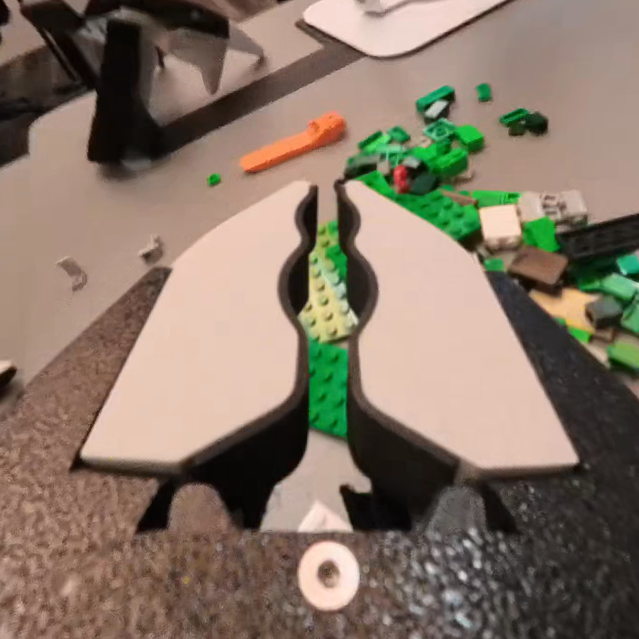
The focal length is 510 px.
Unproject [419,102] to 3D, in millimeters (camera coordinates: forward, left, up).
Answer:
(299, -63, 137)

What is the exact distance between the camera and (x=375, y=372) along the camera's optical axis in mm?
78

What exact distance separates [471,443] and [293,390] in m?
0.025

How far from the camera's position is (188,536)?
0.058 metres

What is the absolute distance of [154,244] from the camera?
290 mm

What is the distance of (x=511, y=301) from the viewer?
8.9cm

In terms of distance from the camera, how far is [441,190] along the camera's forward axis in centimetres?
25.5

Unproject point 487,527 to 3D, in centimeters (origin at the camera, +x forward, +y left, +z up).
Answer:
(6.6, -2.0, -2.4)

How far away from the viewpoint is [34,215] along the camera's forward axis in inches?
14.32

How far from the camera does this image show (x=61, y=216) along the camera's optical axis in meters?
0.353

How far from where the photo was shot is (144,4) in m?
0.322

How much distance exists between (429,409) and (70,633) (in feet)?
0.151

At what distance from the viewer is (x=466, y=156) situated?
253mm

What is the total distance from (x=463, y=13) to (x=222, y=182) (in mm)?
234

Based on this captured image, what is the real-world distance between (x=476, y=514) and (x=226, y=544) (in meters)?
0.028

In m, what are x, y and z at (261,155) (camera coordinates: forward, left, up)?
(0.318, 0.038, 0.109)
